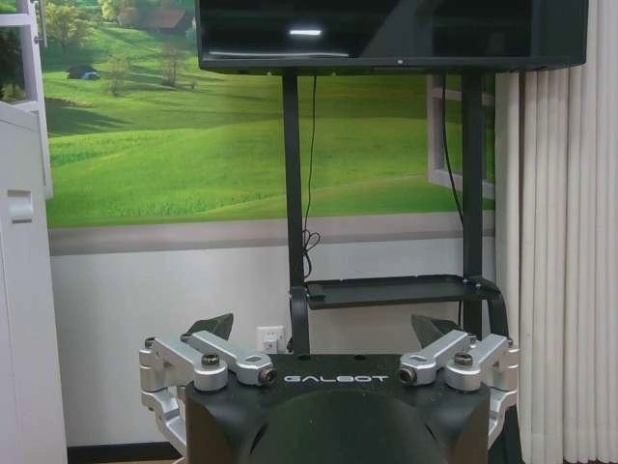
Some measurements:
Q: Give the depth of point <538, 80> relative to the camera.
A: around 1.041m
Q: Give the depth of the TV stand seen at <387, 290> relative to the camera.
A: around 1.014m
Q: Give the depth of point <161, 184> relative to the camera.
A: around 1.159m
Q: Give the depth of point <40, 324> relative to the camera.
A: around 0.878m
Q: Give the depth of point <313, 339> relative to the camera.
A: around 1.215m
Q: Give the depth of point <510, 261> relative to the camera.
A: around 1.086m
